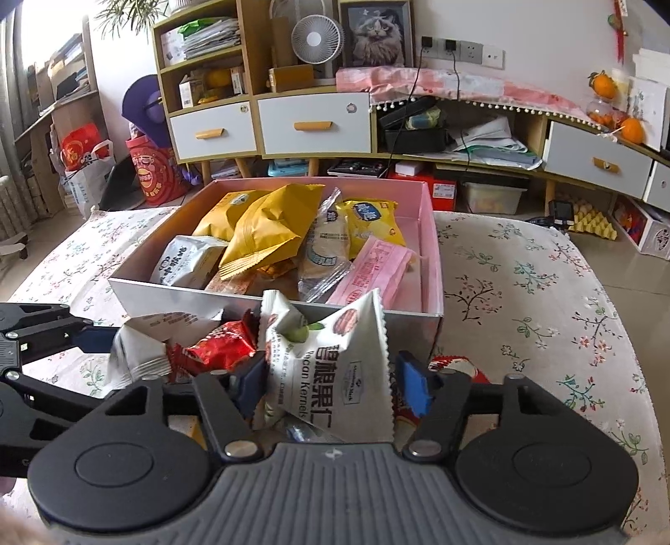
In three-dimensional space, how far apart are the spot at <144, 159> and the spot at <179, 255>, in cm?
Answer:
Best guess: 126 centimeters.
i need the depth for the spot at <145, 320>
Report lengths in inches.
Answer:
Its depth is about 6 inches.
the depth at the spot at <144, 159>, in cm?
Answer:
113 centimeters from the camera.
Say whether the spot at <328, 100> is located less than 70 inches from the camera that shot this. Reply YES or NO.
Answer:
YES
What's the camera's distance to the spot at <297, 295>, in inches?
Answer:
It's about 9 inches away.
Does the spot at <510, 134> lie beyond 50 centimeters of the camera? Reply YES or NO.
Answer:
YES
